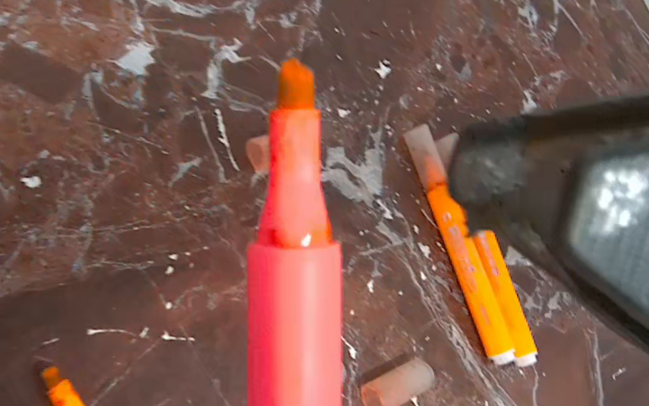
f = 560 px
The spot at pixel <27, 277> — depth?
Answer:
21.3 centimetres
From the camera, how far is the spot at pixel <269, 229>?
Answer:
8.5 centimetres
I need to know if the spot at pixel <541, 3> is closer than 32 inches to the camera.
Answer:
yes
